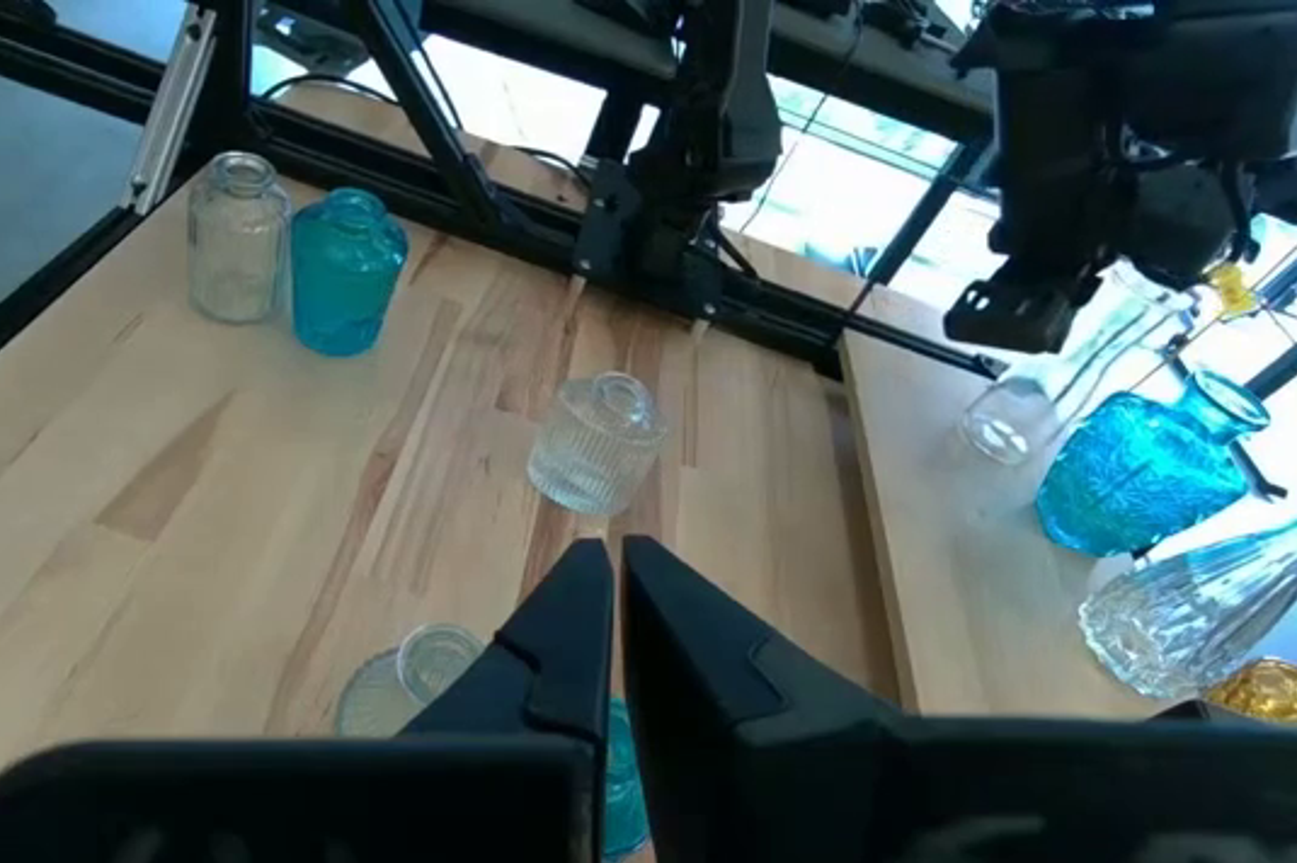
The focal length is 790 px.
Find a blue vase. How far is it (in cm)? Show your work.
Pixel: (1145, 473)
Edges: (1118, 396), (1184, 529)
Apparent size = √((1184 - 1118)² + (529 - 396)²) = 148 px
Actual size ≈ 8.7 cm
Depth = focal length · actual size / apparent size = 790 · 8.7 / 148 = 46.4 cm
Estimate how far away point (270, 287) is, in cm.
49.8
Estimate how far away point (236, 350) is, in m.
0.487
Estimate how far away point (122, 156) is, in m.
0.627
